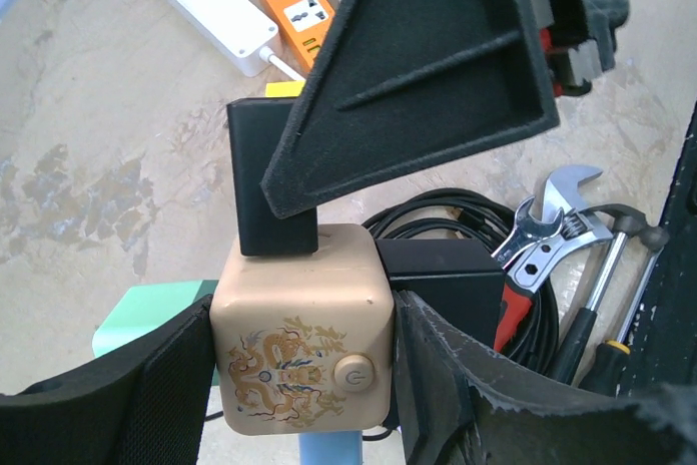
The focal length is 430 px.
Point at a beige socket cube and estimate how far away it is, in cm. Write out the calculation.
Location: (302, 307)
Edges: (213, 334), (391, 324)
Size in the image = √((391 - 213)² + (334 - 324)²) = 178 px
True size ≈ 5.3 cm
Depth = focal length · true size / size in the image = 430 · 5.3 / 178 = 12.8 cm
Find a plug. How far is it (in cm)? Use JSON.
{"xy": [226, 18], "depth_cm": 41.3}
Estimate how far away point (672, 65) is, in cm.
38.1
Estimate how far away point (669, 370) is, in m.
0.297
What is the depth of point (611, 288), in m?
0.322
